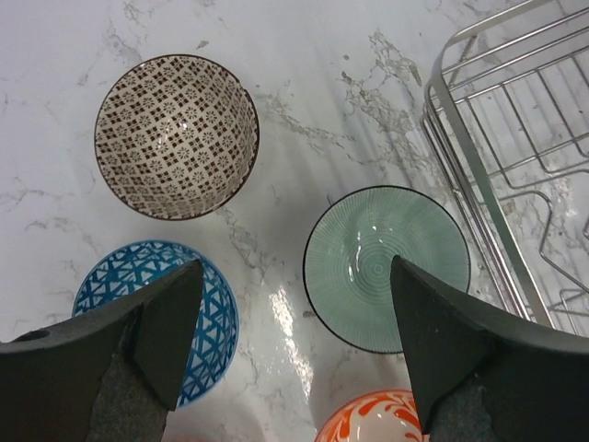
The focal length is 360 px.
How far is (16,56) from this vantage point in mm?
320

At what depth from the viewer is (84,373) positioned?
68 mm

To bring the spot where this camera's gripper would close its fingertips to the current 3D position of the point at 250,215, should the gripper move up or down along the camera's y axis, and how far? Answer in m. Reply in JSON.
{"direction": "up", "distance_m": 0.025}

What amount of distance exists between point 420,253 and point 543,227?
0.110 m

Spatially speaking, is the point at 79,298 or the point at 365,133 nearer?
the point at 79,298

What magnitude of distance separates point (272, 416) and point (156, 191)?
20.7 cm

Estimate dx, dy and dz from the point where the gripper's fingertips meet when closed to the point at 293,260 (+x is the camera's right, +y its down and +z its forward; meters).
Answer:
(-0.004, 0.013, 0.153)

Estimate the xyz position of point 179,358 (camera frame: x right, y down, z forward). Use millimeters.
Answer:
(-40, 45, 119)

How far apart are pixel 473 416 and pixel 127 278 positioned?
264mm

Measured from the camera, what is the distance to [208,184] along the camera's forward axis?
0.295 m

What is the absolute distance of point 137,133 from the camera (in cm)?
28.1

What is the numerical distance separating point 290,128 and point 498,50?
0.190 metres

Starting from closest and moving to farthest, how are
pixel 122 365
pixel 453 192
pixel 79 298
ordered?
pixel 122 365 → pixel 79 298 → pixel 453 192

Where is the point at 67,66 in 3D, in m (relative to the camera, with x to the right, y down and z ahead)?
(-0.207, -0.138, 0.318)

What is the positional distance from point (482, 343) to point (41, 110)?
0.382 meters

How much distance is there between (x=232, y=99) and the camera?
26.8 cm

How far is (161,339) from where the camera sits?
0.105 metres

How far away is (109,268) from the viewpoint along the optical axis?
0.257 m

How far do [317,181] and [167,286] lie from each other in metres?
0.209

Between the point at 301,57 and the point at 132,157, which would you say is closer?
the point at 132,157

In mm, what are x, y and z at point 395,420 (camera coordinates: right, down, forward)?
(74, 155, 279)

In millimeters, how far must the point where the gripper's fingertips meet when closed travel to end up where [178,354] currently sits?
55

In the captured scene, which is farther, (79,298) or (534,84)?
(534,84)

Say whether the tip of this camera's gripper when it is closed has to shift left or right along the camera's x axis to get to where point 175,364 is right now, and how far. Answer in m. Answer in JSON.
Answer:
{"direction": "left", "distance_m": 0.038}

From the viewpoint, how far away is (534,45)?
30.3cm

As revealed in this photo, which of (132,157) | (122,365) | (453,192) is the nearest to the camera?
(122,365)

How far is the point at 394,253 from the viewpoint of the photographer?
295 mm
